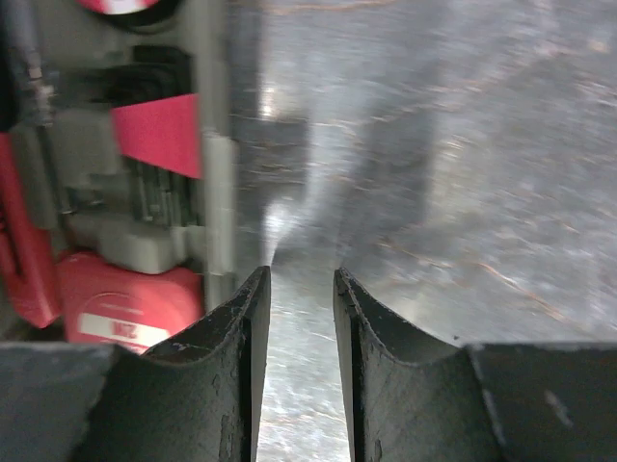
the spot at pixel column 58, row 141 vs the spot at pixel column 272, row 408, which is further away The spot at pixel column 272, row 408.
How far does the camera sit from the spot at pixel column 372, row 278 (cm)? 15.1 centimeters.
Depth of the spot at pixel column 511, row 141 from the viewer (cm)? 12.3 centimeters.
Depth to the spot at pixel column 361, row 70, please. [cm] 12.5 centimeters.
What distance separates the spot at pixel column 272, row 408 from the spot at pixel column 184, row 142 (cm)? 13.5 centimeters.
